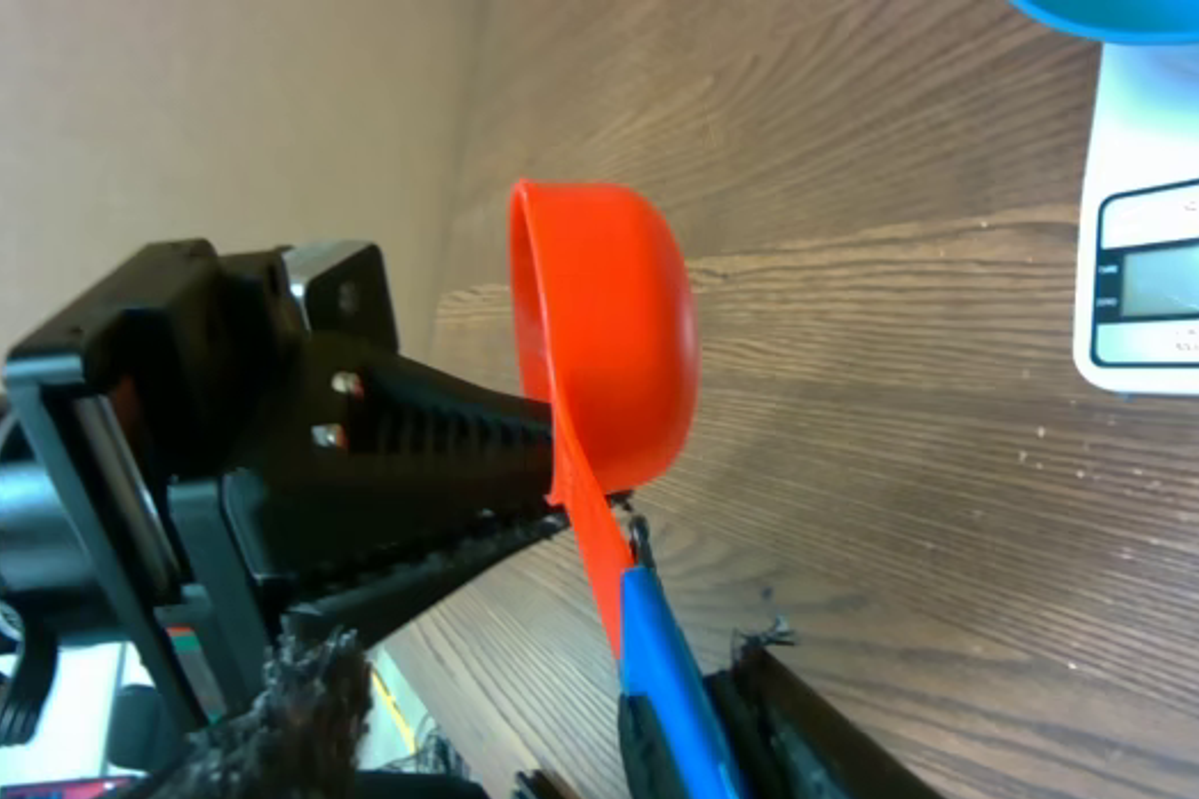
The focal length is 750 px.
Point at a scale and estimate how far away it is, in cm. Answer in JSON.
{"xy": [1184, 204], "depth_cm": 22.1}
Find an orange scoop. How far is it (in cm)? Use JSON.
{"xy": [598, 275], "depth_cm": 13.1}
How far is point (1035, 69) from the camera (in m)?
0.288
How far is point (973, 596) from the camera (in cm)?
28.0
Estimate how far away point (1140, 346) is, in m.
0.230
